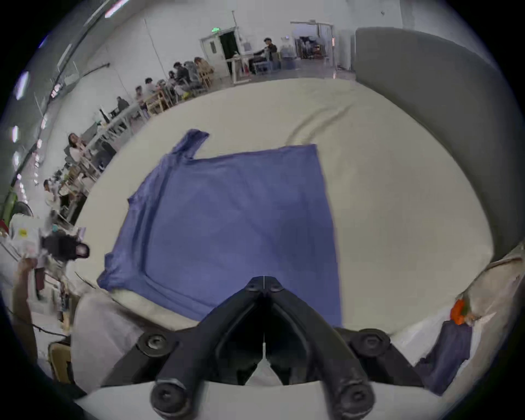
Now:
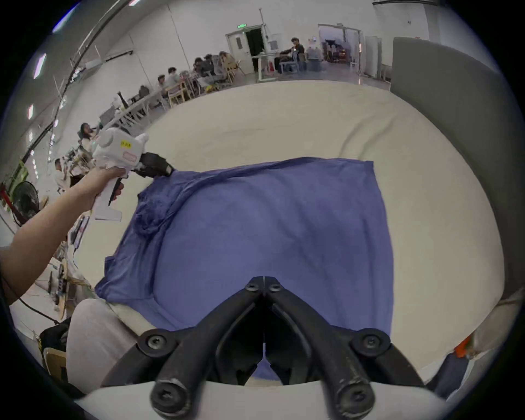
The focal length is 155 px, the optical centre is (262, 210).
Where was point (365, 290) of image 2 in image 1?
[303, 245]
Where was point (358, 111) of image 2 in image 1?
[314, 103]
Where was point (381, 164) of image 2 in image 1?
[326, 146]
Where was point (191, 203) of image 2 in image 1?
[169, 196]
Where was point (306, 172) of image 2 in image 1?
[256, 160]
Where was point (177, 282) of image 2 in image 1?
[159, 255]
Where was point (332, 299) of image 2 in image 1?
[272, 252]
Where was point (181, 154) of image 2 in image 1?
[160, 159]
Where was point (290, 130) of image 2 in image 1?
[248, 129]
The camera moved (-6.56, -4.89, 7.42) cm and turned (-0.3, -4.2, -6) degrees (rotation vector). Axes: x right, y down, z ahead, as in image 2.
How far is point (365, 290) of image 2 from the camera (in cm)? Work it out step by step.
In image 1: (303, 245)
Lens distortion: too large to triangulate
Estimated depth ≈ 16.9 cm
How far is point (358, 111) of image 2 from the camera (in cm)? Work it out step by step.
In image 1: (314, 103)
Lens distortion: too large to triangulate
Estimated depth ≈ 46.1 cm
